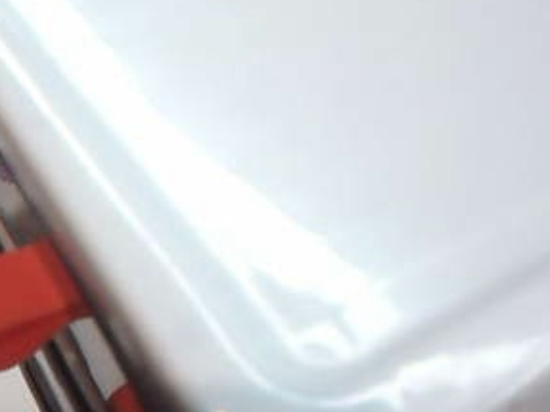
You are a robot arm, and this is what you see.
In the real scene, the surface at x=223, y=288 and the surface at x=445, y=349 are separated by 2.3 cm, point to point.
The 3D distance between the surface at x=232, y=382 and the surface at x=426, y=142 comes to 4.3 cm.
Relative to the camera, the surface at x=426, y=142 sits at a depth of 11.1 cm.
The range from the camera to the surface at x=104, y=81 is 12.1 cm.
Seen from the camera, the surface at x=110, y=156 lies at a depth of 10.8 cm.
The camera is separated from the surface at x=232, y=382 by 8.4 cm.
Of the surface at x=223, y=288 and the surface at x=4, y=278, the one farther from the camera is the surface at x=4, y=278.
